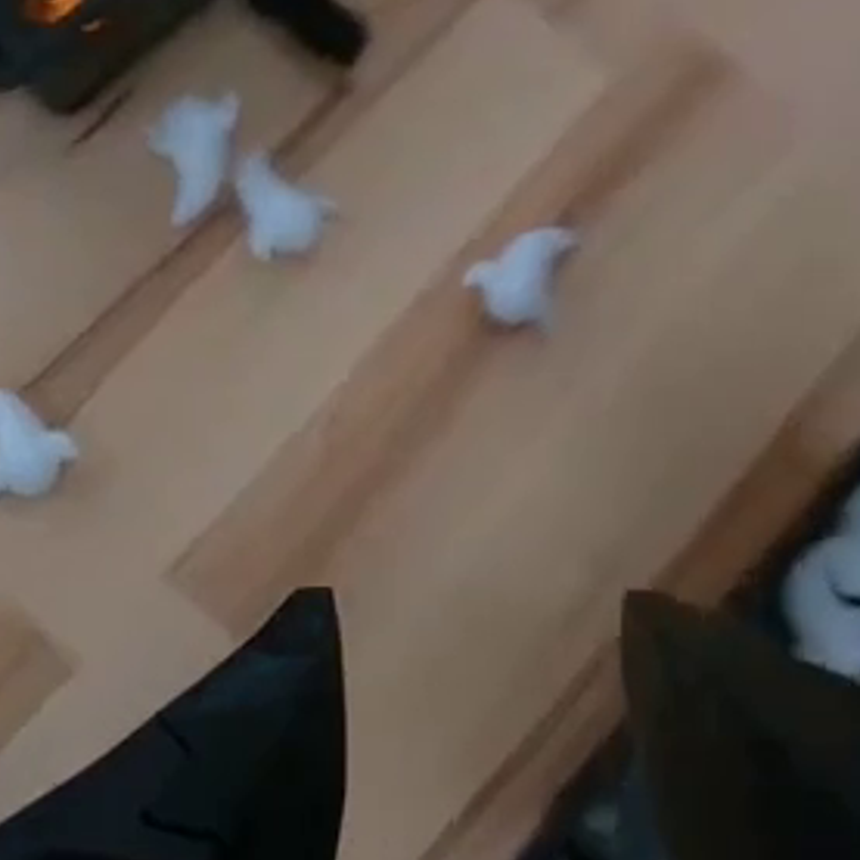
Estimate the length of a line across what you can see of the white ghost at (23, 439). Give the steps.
Physical size ≈ 2.3 cm
Opposite edges: (17, 400), (33, 495)
Size in pixels = √((33 − 17)² + (495 − 400)²) = 96 px
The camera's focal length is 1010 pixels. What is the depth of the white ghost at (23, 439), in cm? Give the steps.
Distance from the camera = focal length × physical size ÷ size in pixels = 1010 × 2.3 ÷ 96 = 24.2 cm
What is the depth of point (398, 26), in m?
0.265
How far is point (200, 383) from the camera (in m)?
0.250
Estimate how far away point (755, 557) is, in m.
0.255
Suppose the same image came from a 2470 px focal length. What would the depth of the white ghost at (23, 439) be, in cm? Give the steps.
Distance from the camera = focal length × physical size ÷ size in pixels = 2470 × 2.3 ÷ 96 = 59.2 cm
